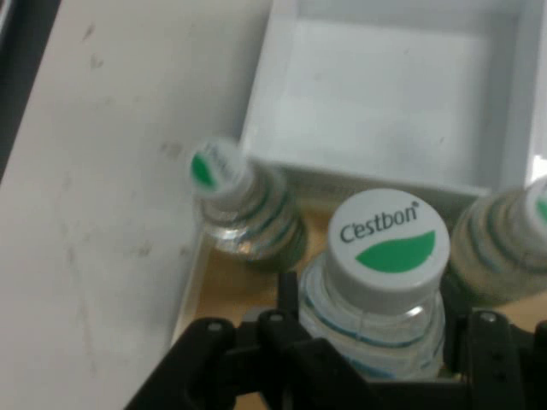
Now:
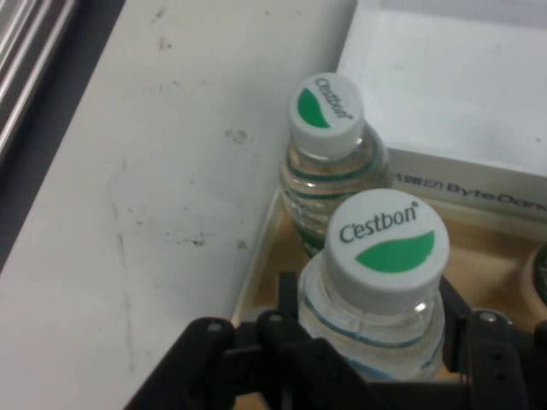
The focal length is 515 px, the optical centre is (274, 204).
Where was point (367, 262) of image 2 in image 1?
moved
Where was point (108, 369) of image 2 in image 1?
[72, 372]
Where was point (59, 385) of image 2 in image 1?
[29, 390]
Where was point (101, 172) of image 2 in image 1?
[47, 191]
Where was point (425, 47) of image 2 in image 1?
[338, 55]
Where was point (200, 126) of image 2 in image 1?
[137, 142]
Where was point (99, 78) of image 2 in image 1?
[37, 98]
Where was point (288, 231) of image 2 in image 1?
hidden
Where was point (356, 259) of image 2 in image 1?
moved
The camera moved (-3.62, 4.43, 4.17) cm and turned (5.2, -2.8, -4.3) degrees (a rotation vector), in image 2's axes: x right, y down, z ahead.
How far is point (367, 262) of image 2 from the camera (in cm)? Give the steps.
In image 1: it moved, so can't triangulate
Depth ≈ 13.6 cm
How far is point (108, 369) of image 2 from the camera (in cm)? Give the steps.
In image 1: (72, 372)
Lens distortion: small
With the camera's turn undone = (72, 372) rotated by (-5.2, 2.8, 4.3) degrees = (81, 407)
Disparity in y = 407 − 369 = 38 px
Pixels from centre = 407 − 204 = 203 px
Depth = (focal length × move down − pixels from centre × move ahead) / disparity = (515 × 4.43 − 203 × 4.17) / 38 = (2281.45 − 846.51) / 38 = 1434.94 / 38 = 37.8 cm
